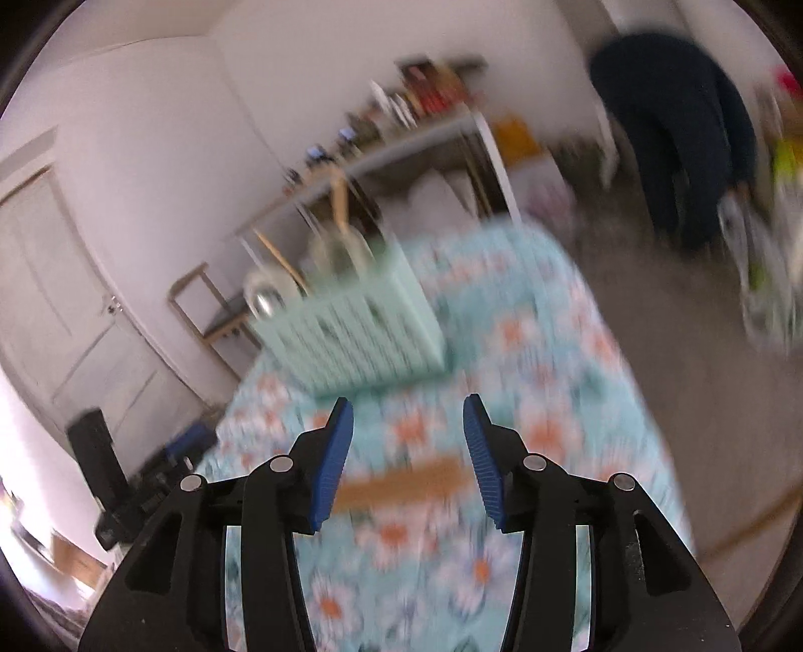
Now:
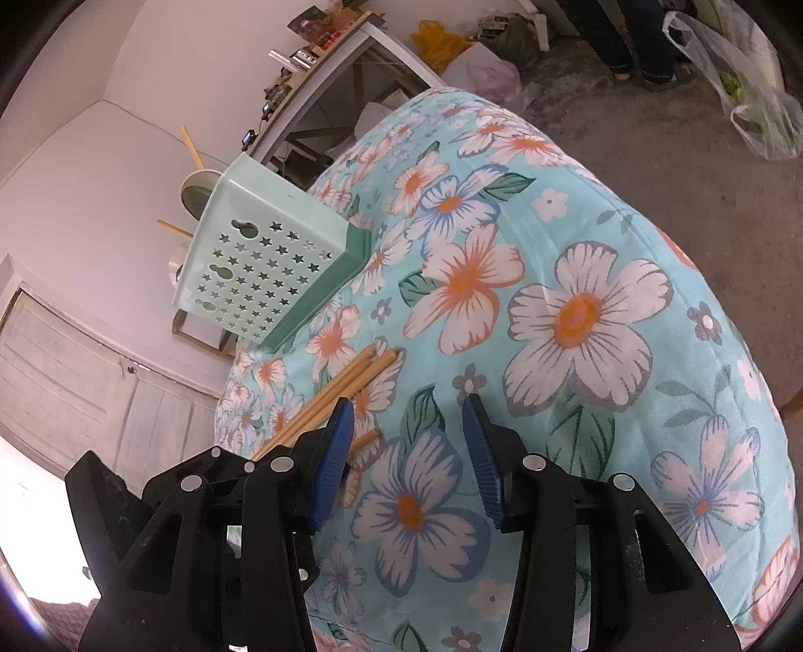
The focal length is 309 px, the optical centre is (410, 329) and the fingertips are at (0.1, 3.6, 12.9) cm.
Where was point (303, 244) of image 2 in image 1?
[410, 339]
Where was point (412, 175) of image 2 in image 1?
[510, 324]
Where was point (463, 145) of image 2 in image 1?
[558, 323]
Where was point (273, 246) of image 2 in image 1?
[387, 332]
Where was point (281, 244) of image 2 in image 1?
[391, 330]
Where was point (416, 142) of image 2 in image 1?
[513, 287]
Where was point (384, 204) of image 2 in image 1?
[475, 331]
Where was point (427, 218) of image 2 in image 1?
[522, 378]
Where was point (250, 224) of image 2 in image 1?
[379, 305]
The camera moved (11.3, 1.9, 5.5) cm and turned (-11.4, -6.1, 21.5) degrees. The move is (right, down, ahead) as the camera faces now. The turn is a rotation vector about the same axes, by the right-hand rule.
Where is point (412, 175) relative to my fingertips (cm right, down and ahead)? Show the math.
Same point in image 1: (510, 324)
Lens distortion: small
Without the rotation = (510, 324) rotated by (11.4, 6.1, -21.5) degrees = (530, 215)
Shift in x = 530 - 412 = 118 px
Pixels from centre = 530 - 410 = 120 px
Depth = (focal length * move right - pixels from centre * move ahead) / shift = (309 * 11.3 - 120 * 5.5) / 118 = (3491.7 - 660) / 118 = 2831.7 / 118 = 24.0 cm
Right of the camera: about 0.2 cm
Down from the camera: about -13.2 cm
From the fingertips = (right, down, depth) - fingertips = (0.2, -13.2, 24.0) - (0.1, 3.6, 12.9) = (0.1, -16.8, 11.1) cm
Is that point where the fingertips would close? no
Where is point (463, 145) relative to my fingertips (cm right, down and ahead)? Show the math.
Same point in image 1: (558, 323)
Lens distortion: too large to triangulate
Depth: about 20.4 cm
Right of the camera: about 4.0 cm
Down from the camera: about -14.2 cm
From the fingertips = (right, down, depth) - fingertips = (4.0, -14.2, 20.4) - (0.1, 3.6, 12.9) = (3.9, -17.8, 7.5) cm
Is that point where the fingertips would close? no
